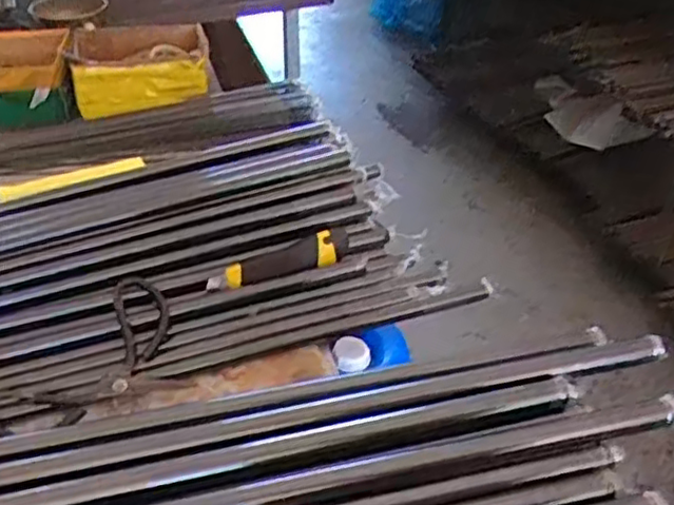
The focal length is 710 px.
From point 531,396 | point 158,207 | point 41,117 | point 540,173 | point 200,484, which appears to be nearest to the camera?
point 200,484

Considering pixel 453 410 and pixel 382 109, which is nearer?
pixel 453 410

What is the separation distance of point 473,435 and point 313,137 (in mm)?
433

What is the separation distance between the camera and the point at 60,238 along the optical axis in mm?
738

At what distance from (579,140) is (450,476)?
1979 millimetres

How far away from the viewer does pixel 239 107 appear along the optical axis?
1.083 m

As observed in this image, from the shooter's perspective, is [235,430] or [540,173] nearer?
[235,430]

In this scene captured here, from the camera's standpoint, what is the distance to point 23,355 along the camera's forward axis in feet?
2.161

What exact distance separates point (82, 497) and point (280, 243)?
13.36 inches

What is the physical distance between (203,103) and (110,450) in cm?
63.7

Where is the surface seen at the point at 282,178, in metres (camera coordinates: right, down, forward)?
(-0.064, -0.085, 0.815)

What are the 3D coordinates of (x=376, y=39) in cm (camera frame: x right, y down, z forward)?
(14.7, -81.7, 274.4)

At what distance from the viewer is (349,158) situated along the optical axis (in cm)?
83.3

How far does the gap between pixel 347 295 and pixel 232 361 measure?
5.65 inches

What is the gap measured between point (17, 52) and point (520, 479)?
3.035ft

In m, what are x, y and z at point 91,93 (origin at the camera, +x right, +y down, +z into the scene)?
(-0.369, -0.240, 1.040)

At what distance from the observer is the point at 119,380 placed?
2.069ft

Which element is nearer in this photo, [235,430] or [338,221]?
[235,430]

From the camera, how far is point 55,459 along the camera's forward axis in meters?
0.566

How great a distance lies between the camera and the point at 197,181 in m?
0.813

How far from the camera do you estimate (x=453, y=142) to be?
2.561 m

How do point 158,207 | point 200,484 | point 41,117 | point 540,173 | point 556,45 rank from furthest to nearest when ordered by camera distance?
point 540,173 > point 556,45 > point 41,117 > point 158,207 > point 200,484

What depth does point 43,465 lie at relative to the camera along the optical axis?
0.563 meters
